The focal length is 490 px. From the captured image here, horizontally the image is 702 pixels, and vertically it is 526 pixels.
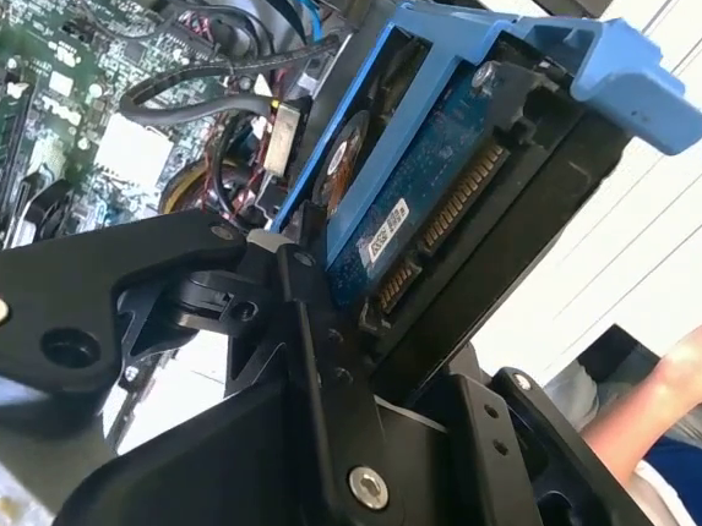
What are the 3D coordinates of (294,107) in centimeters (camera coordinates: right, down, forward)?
(-1.8, -5.0, 15.5)

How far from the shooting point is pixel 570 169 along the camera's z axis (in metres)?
0.087

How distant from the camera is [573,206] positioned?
88 mm

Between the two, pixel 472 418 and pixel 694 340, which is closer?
pixel 472 418

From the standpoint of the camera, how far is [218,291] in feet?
0.330

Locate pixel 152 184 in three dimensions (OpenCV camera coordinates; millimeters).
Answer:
(-148, -59, 358)

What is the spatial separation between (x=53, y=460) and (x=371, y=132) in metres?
0.119

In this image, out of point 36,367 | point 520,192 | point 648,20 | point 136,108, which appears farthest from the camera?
point 648,20

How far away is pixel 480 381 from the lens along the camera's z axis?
0.375ft

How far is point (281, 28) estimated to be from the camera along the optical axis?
1.046ft

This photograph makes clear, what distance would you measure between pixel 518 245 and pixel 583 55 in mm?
37

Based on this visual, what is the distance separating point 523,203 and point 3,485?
0.295ft

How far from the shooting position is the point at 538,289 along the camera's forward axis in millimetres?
445

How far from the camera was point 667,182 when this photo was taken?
394 millimetres

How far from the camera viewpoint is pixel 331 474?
0.064 metres

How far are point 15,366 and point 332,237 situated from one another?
0.087m

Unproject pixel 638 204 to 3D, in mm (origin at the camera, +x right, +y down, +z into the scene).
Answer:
(236, -48, 404)

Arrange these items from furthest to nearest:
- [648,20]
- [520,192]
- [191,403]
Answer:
1. [648,20]
2. [191,403]
3. [520,192]

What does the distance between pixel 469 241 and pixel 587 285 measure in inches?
15.69

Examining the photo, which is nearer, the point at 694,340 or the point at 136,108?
the point at 136,108

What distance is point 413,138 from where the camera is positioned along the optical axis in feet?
0.395

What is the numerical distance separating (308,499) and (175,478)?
18mm

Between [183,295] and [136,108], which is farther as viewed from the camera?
[136,108]
